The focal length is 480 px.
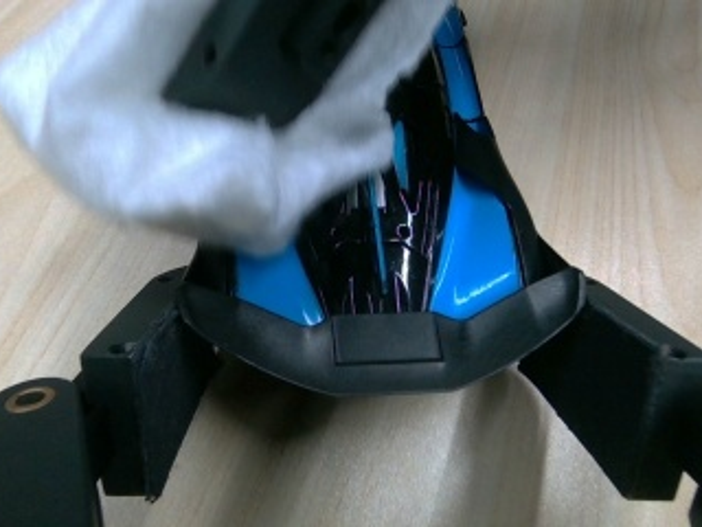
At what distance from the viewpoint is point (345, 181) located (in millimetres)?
73

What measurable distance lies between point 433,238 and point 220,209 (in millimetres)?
35

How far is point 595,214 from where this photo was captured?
13.0 centimetres

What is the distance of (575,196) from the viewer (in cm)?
13.2

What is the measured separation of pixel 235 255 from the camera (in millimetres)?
77

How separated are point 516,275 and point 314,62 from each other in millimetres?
45

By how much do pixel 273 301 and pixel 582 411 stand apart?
2.05 inches

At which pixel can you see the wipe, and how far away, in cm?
(191, 141), 6.6 cm

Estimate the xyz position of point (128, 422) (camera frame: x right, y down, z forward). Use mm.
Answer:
(-29, 21, 60)

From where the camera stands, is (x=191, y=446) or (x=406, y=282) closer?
(x=406, y=282)

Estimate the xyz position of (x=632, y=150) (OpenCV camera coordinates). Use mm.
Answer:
(82, -33, 142)

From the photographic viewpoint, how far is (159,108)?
0.065m

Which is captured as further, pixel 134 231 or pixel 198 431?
pixel 134 231

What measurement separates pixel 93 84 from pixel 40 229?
7.6cm

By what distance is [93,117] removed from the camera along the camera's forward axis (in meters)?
0.059

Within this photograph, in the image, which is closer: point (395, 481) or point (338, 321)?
point (338, 321)

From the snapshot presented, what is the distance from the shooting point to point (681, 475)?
0.066m

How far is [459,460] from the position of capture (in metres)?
0.099
